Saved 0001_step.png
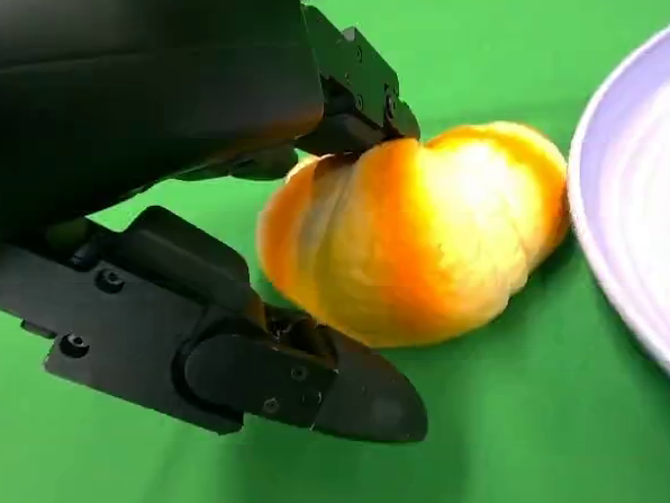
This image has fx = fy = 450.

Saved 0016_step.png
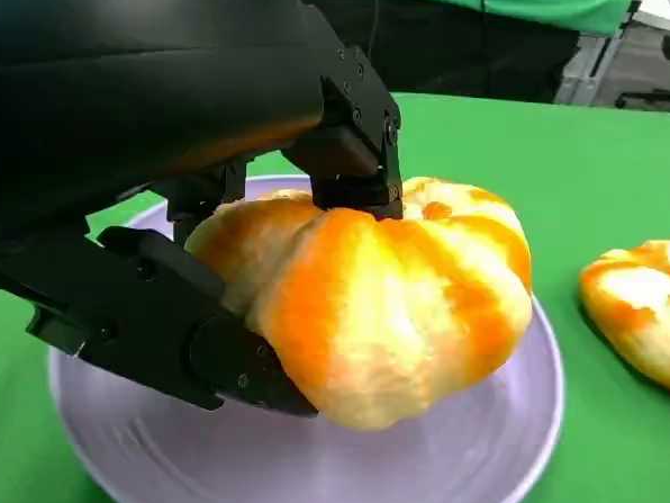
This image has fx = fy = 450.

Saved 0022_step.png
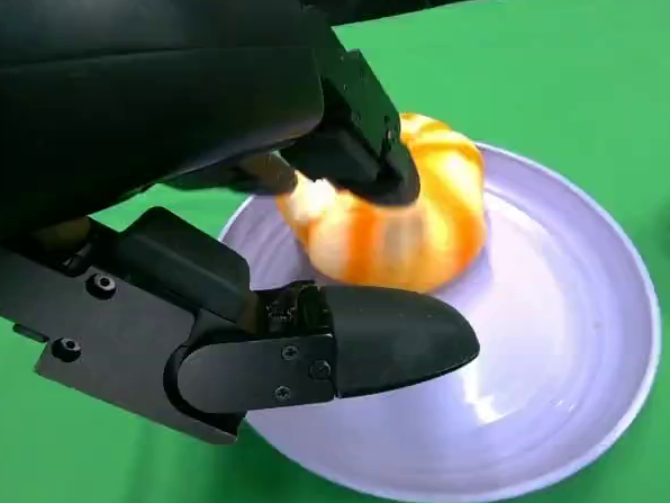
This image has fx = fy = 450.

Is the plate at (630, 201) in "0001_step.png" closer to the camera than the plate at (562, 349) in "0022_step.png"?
Yep.
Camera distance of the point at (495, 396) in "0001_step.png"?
12.1 cm.
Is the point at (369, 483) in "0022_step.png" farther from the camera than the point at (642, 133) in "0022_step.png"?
Nope.
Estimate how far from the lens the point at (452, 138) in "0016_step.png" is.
39.1 cm.
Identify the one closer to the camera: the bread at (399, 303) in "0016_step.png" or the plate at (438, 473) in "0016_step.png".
The bread.
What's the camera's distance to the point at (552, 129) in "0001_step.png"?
17.6 cm.
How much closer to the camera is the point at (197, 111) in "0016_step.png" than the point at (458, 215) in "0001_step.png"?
4.7 cm.
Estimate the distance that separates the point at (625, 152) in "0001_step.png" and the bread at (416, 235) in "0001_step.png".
7.9 cm.
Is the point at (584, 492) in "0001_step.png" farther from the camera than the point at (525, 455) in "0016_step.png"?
Nope.
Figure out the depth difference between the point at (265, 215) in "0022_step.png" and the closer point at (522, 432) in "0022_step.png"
6.1 cm.
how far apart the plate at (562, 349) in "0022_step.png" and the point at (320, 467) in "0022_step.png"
11.5 cm.
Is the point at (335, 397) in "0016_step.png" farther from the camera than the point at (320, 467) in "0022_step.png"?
Nope.
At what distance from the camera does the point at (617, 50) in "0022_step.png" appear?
34.8 cm.
